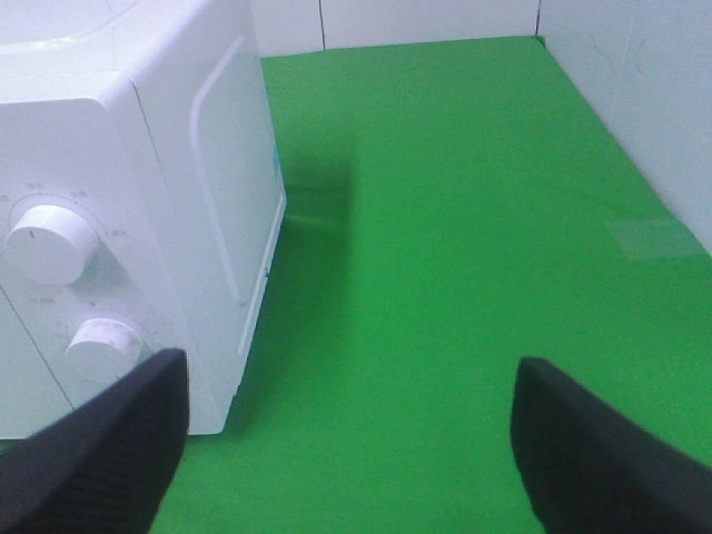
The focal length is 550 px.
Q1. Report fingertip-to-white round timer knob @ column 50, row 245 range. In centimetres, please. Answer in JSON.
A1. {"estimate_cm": 20.2}

